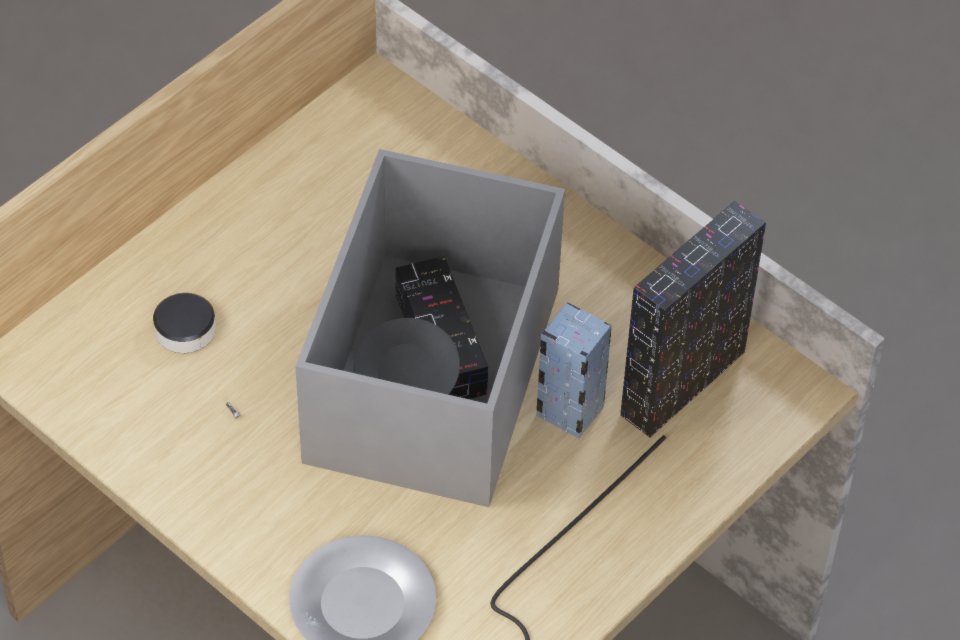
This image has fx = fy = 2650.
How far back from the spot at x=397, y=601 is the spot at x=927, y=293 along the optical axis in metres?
The spot at x=927, y=293 sits 1.18 m further back.
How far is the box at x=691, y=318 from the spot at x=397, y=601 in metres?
Somewhere around 0.53 m.
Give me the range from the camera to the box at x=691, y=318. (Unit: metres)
Depth: 3.44 m.
